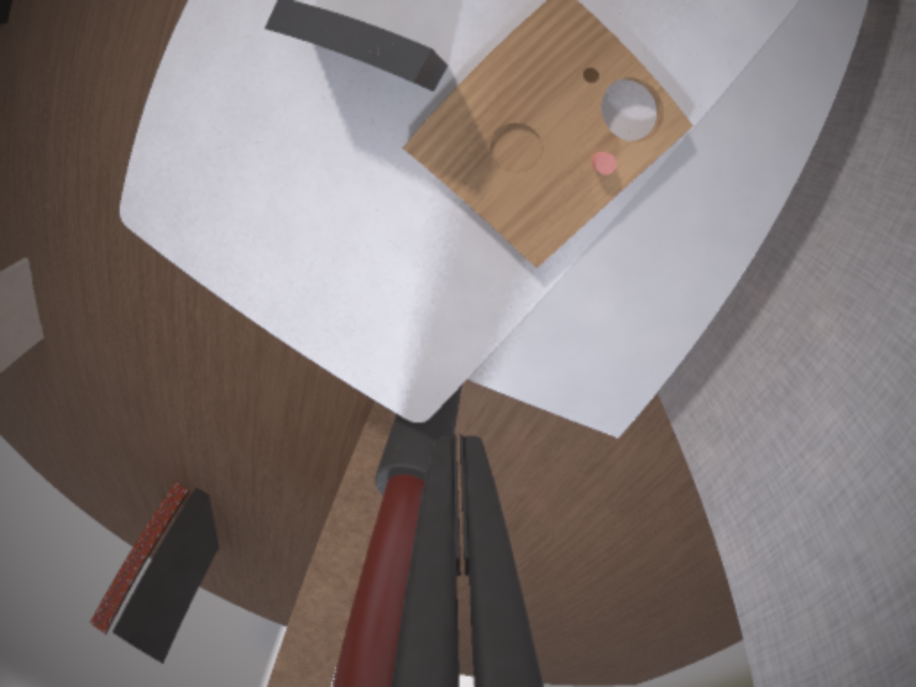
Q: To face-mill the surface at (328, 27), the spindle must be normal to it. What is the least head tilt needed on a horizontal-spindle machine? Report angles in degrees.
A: 90
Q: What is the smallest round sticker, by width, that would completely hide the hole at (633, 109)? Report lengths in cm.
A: 5.0
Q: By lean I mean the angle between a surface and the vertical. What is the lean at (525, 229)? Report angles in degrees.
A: 90
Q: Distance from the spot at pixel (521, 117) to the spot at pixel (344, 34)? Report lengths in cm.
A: 13.7
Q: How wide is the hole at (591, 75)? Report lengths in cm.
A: 1.3
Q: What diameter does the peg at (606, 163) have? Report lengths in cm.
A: 1.6
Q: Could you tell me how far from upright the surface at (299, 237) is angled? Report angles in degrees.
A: 90
